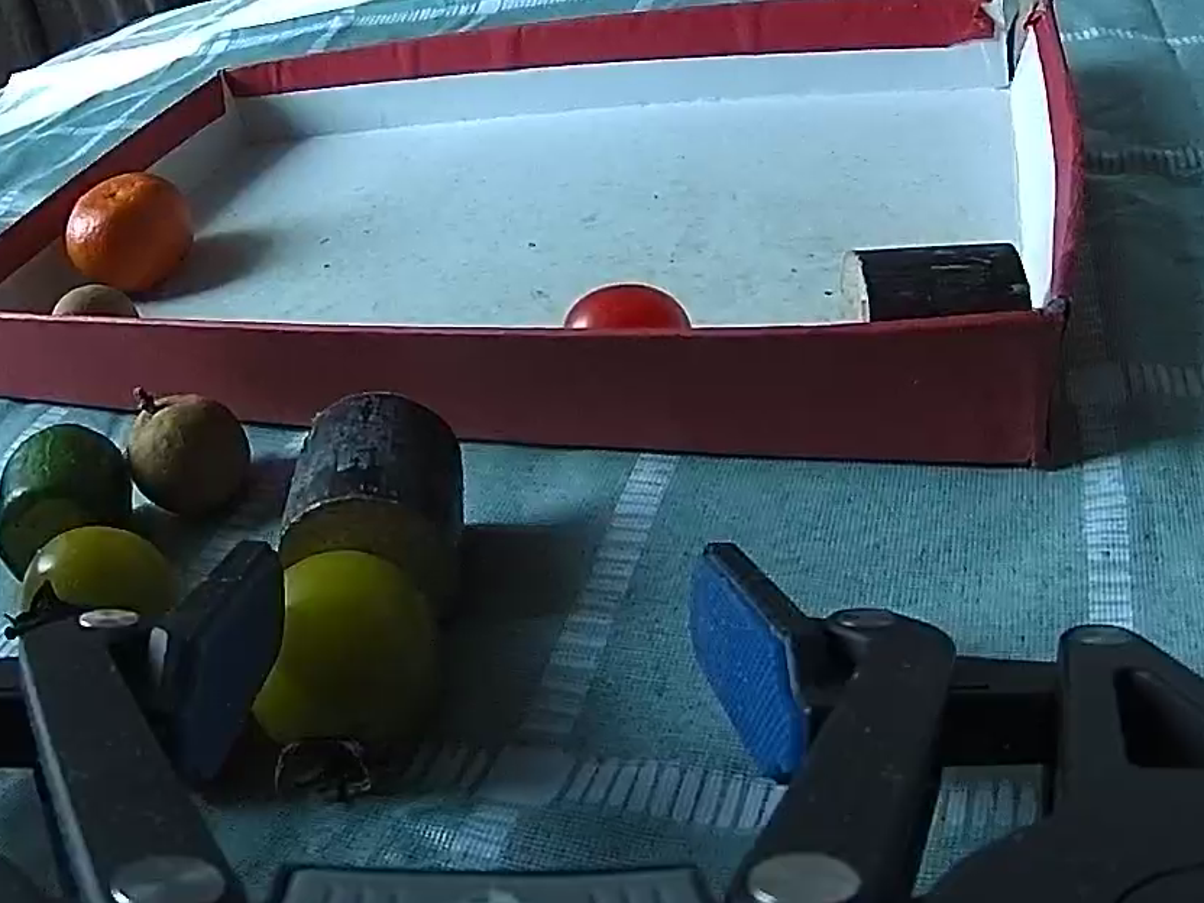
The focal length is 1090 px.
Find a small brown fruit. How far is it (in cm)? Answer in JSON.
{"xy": [190, 450], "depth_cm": 23.7}
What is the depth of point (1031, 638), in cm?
15.6
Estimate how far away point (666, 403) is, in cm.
21.2
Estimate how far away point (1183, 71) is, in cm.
31.5
